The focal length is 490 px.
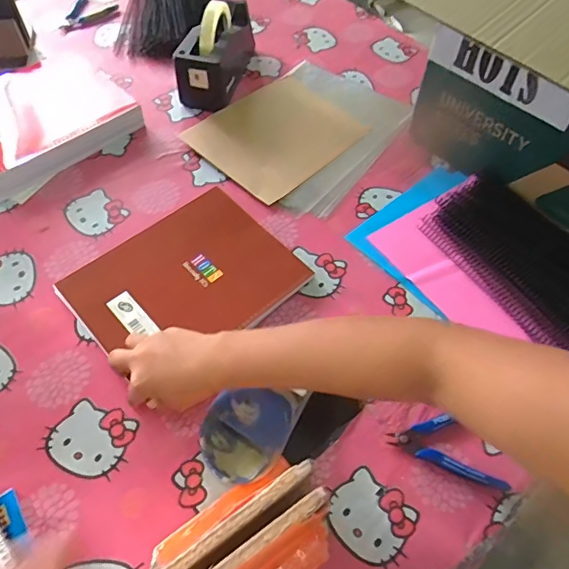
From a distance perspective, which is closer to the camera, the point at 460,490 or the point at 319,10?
the point at 460,490

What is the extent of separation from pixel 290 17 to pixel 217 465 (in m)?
0.891

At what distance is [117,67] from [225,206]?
0.424 meters

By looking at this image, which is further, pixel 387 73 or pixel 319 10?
pixel 319 10

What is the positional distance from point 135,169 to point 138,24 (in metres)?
0.370

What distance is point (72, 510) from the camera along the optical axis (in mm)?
480

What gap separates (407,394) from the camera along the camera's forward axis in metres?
0.382

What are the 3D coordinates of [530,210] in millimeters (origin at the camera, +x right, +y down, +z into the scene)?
(336, -101, 667)

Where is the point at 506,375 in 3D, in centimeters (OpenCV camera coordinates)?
(14.4, 5.9, 31.9)

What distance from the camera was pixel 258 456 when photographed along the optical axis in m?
0.492

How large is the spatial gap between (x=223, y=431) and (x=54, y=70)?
70.9 cm

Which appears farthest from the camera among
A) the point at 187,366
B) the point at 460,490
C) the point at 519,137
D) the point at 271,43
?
the point at 271,43

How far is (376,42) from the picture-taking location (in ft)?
3.120

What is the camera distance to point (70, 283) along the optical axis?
60.1cm

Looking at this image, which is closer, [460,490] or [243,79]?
[460,490]

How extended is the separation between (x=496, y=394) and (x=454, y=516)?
0.225 metres

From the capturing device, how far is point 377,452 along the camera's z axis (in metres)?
0.519

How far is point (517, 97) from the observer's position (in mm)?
606

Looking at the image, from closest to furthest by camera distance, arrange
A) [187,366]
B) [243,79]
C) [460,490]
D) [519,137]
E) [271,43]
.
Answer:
[187,366] < [460,490] < [519,137] < [243,79] < [271,43]

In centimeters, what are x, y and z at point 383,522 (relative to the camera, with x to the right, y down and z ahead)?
(9.6, 23.0, 48.2)

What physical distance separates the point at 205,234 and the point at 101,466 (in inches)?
11.59

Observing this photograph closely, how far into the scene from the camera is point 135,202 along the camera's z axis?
696 mm

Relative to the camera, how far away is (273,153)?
74.1 cm
